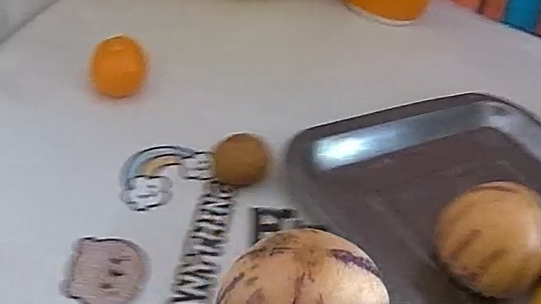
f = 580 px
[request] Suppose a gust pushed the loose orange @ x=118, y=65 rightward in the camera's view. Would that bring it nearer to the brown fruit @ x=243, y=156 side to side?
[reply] yes
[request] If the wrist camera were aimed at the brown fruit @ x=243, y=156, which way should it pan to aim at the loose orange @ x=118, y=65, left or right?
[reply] left
